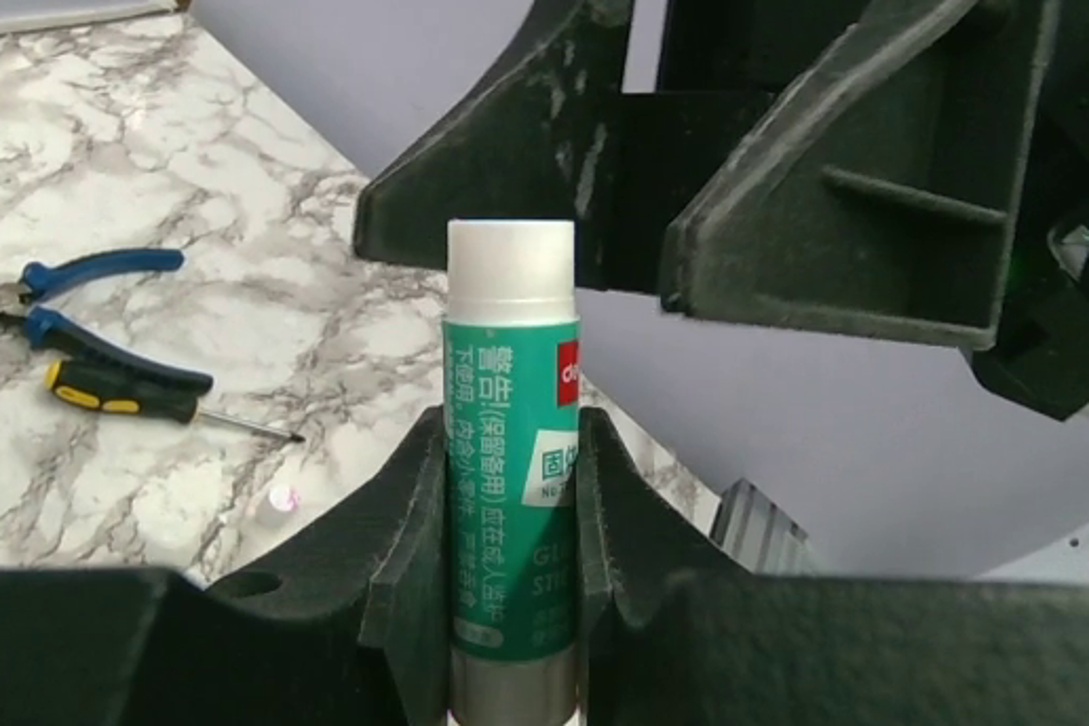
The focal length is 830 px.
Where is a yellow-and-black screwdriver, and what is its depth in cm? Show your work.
Location: (93, 387)
Endpoints: (47, 375), (303, 439)
Size in pixels = sqrt((303 - 47)^2 + (439 - 375)^2) = 264 px
Actual size ≈ 16.0 cm
Distance from the camera = focal length * actual size / size in pixels = 830 * 16.0 / 264 = 50.3 cm
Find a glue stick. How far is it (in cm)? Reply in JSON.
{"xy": [511, 328], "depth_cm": 10.9}
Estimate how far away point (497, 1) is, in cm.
73.0
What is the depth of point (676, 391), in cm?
83.5
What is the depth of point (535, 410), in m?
0.11
